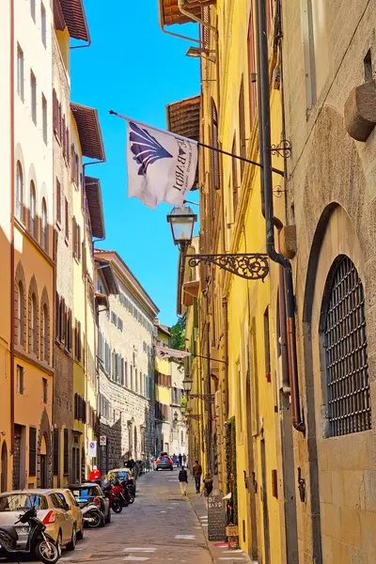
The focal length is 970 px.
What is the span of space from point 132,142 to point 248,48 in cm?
386

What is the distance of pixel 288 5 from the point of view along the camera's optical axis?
969 cm

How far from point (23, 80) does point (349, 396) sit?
2567 cm

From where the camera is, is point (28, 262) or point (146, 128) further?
point (28, 262)

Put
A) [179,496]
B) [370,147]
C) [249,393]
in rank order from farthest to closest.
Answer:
1. [179,496]
2. [249,393]
3. [370,147]

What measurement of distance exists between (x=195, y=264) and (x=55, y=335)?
24.6 meters

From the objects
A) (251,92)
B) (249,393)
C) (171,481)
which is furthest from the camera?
(171,481)

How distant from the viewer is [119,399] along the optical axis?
2766 inches

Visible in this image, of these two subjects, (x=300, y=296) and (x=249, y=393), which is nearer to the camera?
(x=300, y=296)

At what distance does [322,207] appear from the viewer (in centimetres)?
753

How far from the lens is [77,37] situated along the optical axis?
43281mm

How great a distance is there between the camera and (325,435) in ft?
27.1

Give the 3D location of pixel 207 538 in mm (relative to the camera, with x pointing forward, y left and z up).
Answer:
(24188, -480, -6378)

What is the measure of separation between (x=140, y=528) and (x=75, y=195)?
66.0 feet

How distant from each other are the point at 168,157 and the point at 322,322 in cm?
472

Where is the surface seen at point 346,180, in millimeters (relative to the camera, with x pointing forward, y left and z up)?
(6438, -1050, 670)

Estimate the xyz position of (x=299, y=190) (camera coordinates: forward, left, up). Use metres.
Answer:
(9.27, -1.06, 0.87)

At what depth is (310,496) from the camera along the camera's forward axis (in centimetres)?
877

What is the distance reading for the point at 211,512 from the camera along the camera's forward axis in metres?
22.5

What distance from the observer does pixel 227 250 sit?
923 inches

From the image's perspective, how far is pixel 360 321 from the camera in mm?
6820

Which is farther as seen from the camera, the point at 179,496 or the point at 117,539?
the point at 179,496

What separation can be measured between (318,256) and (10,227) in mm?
20704
